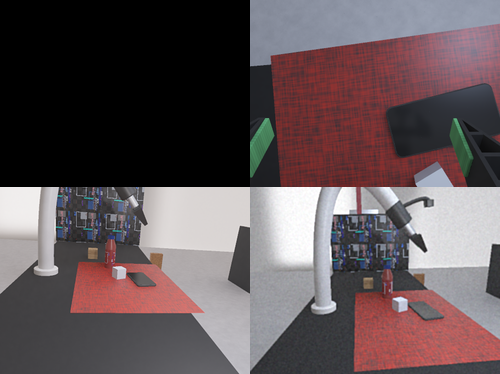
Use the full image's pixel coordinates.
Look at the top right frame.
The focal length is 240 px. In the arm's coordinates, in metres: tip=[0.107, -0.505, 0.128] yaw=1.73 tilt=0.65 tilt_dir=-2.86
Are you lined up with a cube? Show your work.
Cube: at (434, 186)
Where the gripper would land, going straight down: (386, 117)
Gap right in the picture ≈ 0.064 m
Gap up in the picture ≈ -0.085 m
Picture right, in the arm's axes = (cos(yaw), sin(yaw)) = (cos(1.73), sin(1.73)) = (-0.159, 0.987)
Picture up, in the arm's axes = (-sin(yaw), cos(yaw)) = (-0.987, -0.159)
Move = gap right × picture right + gap up × picture up = 0.064 × (-0.159, 0.987) + (-0.085) × (-0.987, -0.159) = (0.074, 0.077) m
New position = tip + move = (0.107, -0.505) + (0.074, 0.077) = (0.181, -0.428) m
Distance to move = √(0.074² + 0.077²) = 0.107 m
Lined up (within 0.02 m)? 0.107 ≥ 0.02, so no
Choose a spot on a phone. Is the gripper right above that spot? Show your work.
Phone: at (436, 116)
Where the gripper would land, going straight down: (386, 117)
Gap right in the picture ≈ 0.072 m
Gap up in the picture ≈ 0.001 m
Picture right, in the arm's axes = (cos(yaw), sin(yaw)) = (cos(1.73), sin(1.73)) = (-0.159, 0.987)
Picture up, in the arm's axes = (-sin(yaw), cos(yaw)) = (-0.987, -0.159)
Move = gap right × picture right + gap up × picture up = 0.072 × (-0.159, 0.987) + 0.001 × (-0.987, -0.159) = (-0.012, 0.071) m
New position = tip + move = (0.107, -0.505) + (-0.012, 0.071) = (0.095, -0.434) m
Distance to move = √((-0.012)² + 0.071²) = 0.072 m
Lined up (within 0.02 m)? 0.072 ≥ 0.02, so no
